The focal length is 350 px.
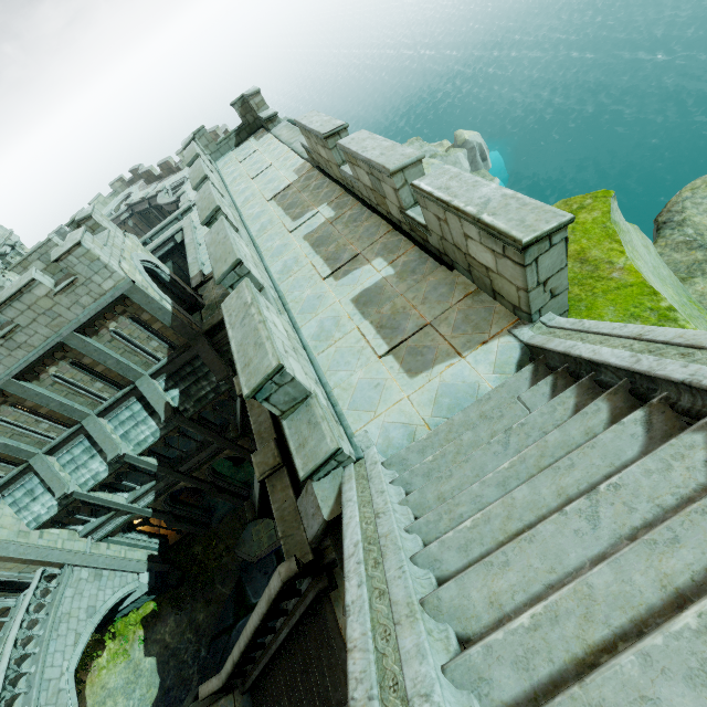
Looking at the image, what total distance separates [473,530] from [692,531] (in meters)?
1.24

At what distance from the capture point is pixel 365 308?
6.15m

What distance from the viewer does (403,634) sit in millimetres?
2078

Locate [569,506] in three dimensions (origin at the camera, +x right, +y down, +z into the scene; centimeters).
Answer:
(137, 97, 223)

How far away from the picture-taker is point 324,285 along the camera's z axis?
704 centimetres

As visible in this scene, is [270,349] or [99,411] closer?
[270,349]

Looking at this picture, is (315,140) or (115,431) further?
(115,431)

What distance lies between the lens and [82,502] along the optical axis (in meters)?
18.3

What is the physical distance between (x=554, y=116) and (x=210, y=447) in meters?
60.9

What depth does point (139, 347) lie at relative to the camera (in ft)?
52.0

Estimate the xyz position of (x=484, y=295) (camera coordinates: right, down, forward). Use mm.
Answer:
(1911, -847, 5160)

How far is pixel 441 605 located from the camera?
2230 mm

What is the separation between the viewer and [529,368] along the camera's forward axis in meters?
4.05

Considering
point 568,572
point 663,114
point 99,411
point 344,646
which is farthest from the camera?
point 663,114

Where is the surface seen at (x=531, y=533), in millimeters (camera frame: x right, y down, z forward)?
(1130, 1137, 2238)

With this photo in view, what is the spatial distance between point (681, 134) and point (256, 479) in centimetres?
5687

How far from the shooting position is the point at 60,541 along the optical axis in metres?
18.5

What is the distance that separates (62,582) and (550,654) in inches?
955

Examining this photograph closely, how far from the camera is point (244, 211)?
11.2m

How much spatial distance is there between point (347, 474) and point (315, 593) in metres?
6.01

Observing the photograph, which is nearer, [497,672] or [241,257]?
[497,672]

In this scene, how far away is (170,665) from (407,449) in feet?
81.8

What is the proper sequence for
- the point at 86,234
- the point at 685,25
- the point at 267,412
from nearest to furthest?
the point at 267,412, the point at 86,234, the point at 685,25
